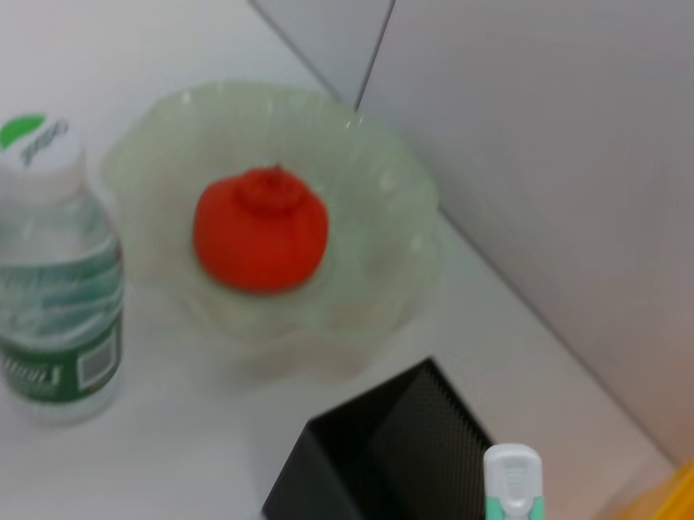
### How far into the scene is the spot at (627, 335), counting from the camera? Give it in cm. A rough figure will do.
43 cm

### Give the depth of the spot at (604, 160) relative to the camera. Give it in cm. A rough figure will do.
40 cm

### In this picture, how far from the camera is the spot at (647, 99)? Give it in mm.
367 mm

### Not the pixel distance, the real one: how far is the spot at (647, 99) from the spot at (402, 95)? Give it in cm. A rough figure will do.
20 cm

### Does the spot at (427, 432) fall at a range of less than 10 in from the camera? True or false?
false

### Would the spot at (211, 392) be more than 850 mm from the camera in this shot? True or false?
false

